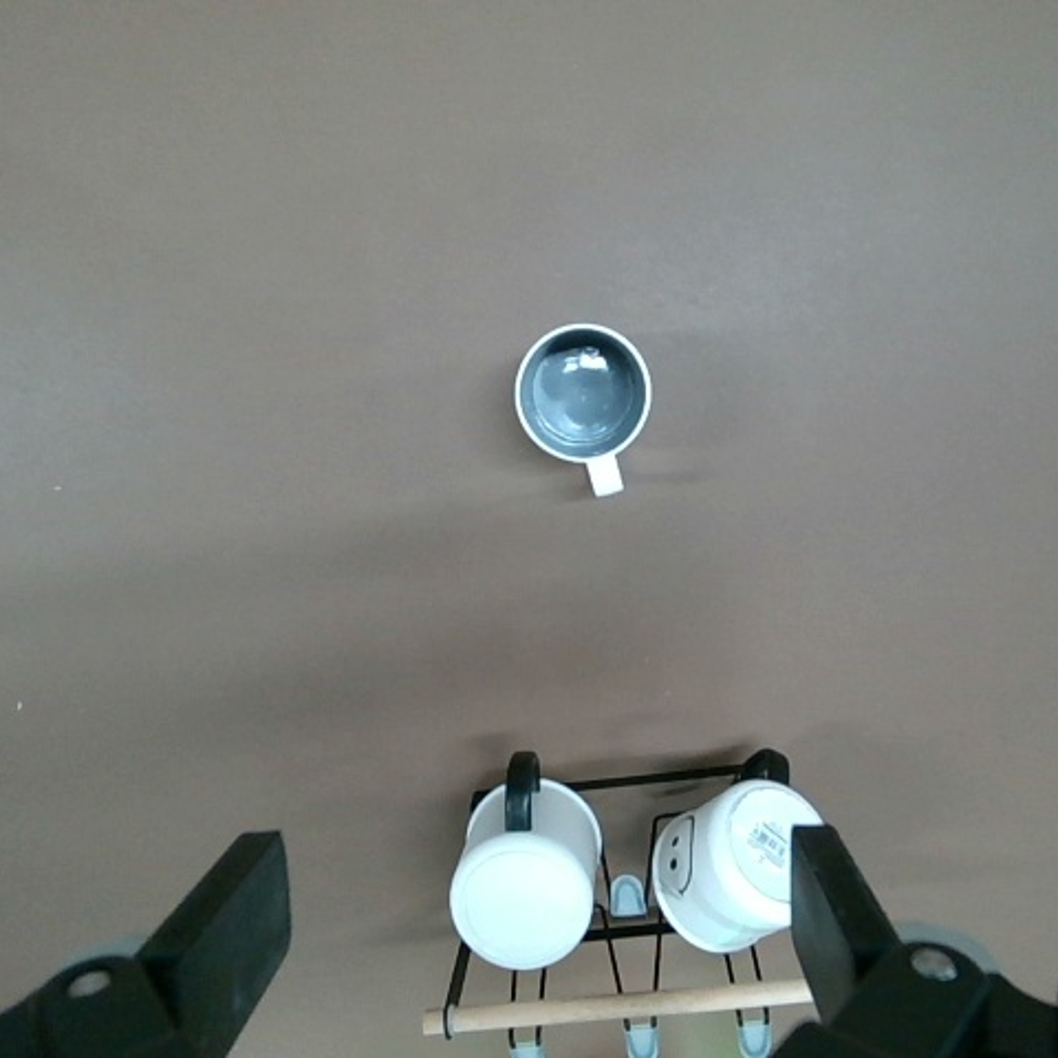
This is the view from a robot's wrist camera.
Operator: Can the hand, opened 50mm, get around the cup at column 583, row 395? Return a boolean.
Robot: False
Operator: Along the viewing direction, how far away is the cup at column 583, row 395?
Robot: 57.5cm
